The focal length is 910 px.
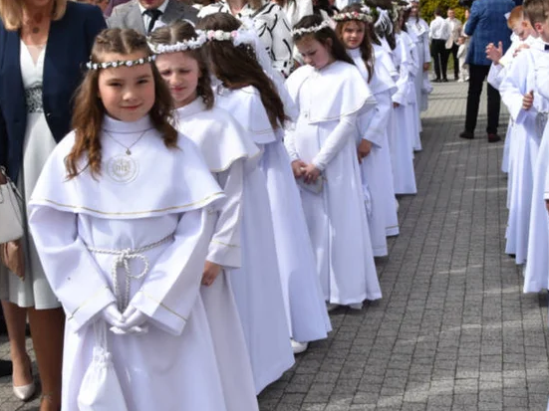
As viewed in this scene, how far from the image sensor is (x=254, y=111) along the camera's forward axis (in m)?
5.14

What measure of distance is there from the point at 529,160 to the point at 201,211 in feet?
14.5

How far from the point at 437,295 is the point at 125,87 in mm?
3849

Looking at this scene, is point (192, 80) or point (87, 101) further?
point (192, 80)

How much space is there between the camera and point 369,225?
770 cm

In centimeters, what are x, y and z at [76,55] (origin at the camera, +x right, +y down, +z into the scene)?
(-96, -73, 453)

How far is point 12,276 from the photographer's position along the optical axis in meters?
4.77

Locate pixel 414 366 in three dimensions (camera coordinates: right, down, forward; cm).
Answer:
(84, 96, 535)

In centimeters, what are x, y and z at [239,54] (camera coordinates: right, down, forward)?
(-19, -85, 514)

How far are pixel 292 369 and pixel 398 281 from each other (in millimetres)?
1989

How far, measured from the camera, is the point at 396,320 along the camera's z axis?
6.24 meters

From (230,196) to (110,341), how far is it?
105 cm

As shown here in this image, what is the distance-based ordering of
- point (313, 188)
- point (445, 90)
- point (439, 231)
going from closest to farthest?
point (313, 188) → point (439, 231) → point (445, 90)

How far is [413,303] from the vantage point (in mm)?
6617

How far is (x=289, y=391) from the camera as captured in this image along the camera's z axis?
5.15m

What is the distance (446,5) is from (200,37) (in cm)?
3112

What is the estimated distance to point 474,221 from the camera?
9.12 metres

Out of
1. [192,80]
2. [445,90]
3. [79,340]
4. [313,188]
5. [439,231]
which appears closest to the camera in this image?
[79,340]

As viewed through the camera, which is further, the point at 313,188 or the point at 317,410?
the point at 313,188

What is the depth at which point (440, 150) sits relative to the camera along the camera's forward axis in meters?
13.6

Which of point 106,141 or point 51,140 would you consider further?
point 51,140

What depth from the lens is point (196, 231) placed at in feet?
11.6

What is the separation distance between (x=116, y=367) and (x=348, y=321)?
3.02 meters
